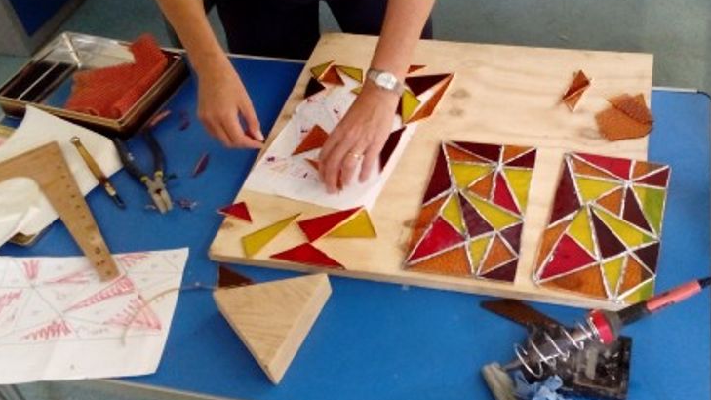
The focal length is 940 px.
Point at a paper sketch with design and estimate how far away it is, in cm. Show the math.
Location: (306, 148)
Edge pixels: (244, 183), (414, 125)
Apparent size = √((414 − 244)² + (183 − 125)²) = 180 px
Actual size ≈ 24.9 cm
Depth = focal length × actual size / apparent size = 940 × 24.9 / 180 = 130.0 cm
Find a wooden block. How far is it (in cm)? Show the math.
Location: (463, 115)
Edge pixels: (217, 260), (651, 68)
Apparent size = √((651 − 217)² + (260 − 68)²) = 475 px
Actual size ≈ 66.3 cm
Depth = focal length × actual size / apparent size = 940 × 66.3 / 475 = 131.2 cm
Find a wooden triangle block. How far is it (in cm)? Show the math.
Location: (274, 317)
Edge pixels: (240, 338), (330, 285)
Apparent size = √((330 − 240)² + (338 − 285)²) = 104 px
Actual size ≈ 12.3 cm
Depth = focal length × actual size / apparent size = 940 × 12.3 / 104 = 111.2 cm
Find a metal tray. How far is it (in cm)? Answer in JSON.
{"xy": [75, 58], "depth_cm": 151.8}
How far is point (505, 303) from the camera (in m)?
1.130
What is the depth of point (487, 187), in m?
1.231
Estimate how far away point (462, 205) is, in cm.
121.2
